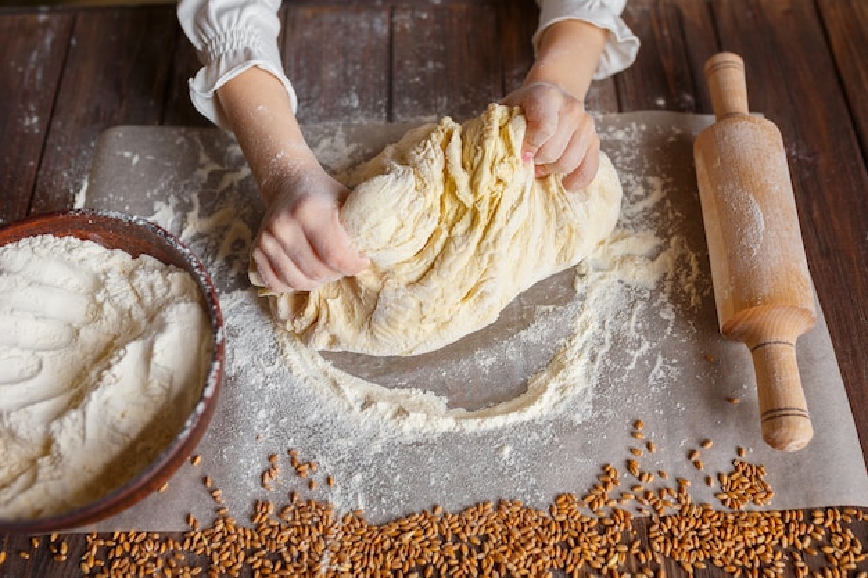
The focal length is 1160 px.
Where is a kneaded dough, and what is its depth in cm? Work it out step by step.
Pixel: (449, 237)
Opposite edges: (289, 329), (602, 154)
Span in pixels = √((602 − 289)² + (329 − 154)²) = 359 px
True span ≈ 31.3 cm
Distance = focal length × true span ÷ span in pixels = 1160 × 31.3 ÷ 359 = 101.1 cm
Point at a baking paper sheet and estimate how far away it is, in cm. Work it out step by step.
Pixel: (479, 368)
Opposite edges: (79, 201), (845, 406)
Span in pixels = √((845 − 79)² + (406 − 201)²) = 793 px
True span ≈ 71.4 cm
Distance = focal length × true span ÷ span in pixels = 1160 × 71.4 ÷ 793 = 104.4 cm
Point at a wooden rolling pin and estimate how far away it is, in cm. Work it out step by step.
Pixel: (754, 250)
Opposite edges: (721, 53), (791, 449)
Span in pixels = √((791 − 721)² + (449 − 53)²) = 402 px
True span ≈ 35.8 cm
Distance = focal length × true span ÷ span in pixels = 1160 × 35.8 ÷ 402 = 103.3 cm
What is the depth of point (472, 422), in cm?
102.6
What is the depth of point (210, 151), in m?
1.18
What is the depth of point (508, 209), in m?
1.00
